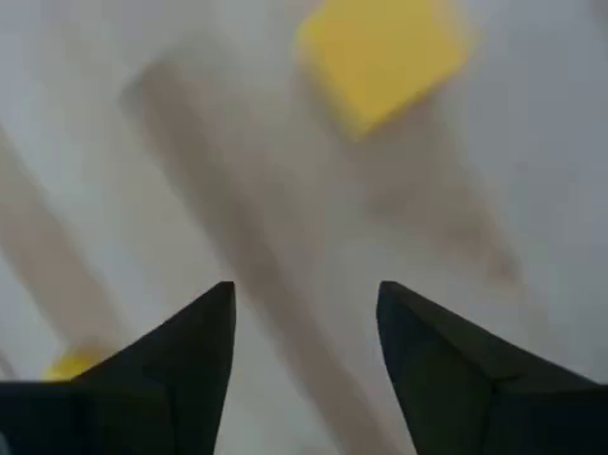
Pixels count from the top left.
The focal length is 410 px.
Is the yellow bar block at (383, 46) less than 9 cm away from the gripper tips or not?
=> Yes
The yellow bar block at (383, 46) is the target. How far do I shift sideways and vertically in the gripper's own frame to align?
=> 1.5 cm to the right, 6.2 cm up
